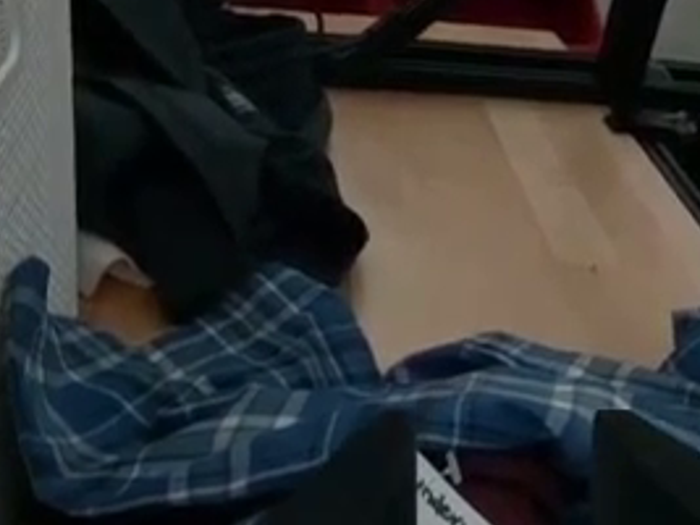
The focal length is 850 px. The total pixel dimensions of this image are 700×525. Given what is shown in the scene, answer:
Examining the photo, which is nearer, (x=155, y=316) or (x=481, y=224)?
(x=155, y=316)

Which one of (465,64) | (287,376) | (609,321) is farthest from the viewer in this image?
(465,64)

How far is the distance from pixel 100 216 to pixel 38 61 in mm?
157

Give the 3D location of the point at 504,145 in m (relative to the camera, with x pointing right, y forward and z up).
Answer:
(0.121, 0.652, 0.089)

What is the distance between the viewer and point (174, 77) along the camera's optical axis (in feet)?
1.545

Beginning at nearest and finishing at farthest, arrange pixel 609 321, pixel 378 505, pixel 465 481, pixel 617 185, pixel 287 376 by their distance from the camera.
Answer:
pixel 378 505 < pixel 465 481 < pixel 287 376 < pixel 609 321 < pixel 617 185

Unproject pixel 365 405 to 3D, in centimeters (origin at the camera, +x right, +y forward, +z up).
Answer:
(0.5, 24.3, -4.1)

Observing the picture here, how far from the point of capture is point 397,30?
70.5 cm

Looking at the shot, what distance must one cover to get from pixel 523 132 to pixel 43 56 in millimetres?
447

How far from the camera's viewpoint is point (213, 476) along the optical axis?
23.9 centimetres

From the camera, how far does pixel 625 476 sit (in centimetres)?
8.8

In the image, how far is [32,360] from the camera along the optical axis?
0.270 metres

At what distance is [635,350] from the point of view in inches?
17.63

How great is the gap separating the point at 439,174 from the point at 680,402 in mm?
350

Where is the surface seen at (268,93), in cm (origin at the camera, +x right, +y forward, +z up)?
(-5.3, 59.1, 11.4)

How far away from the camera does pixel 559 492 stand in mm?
226

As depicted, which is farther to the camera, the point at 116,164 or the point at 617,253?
the point at 617,253

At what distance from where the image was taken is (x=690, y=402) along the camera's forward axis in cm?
26.7

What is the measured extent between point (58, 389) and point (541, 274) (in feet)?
0.987

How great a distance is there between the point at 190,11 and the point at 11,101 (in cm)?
41.3

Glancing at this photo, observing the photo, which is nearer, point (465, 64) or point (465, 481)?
point (465, 481)

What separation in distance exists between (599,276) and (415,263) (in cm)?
11.4

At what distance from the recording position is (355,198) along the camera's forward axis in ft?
1.841
